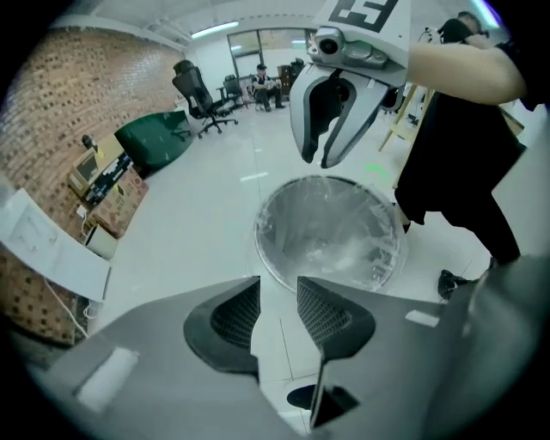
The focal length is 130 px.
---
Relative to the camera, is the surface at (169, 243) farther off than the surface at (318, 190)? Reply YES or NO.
YES
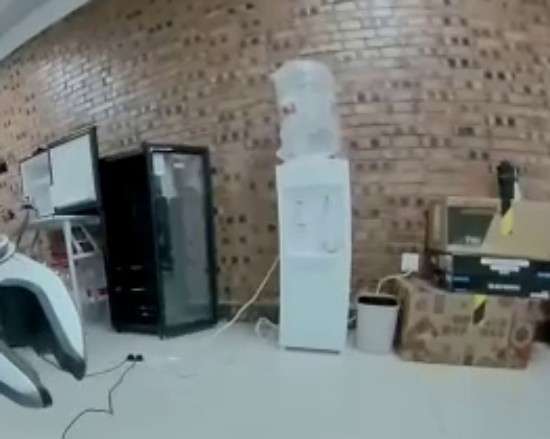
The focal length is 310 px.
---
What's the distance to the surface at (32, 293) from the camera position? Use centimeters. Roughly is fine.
18
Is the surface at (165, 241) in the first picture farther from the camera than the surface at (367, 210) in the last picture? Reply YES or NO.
NO
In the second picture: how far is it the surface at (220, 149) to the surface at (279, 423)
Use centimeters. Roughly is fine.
154
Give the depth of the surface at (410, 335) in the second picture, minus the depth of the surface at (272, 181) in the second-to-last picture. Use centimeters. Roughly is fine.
60
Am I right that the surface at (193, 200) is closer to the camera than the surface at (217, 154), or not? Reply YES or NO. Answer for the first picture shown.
YES
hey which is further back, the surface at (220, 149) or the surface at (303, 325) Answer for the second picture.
surface at (220, 149)
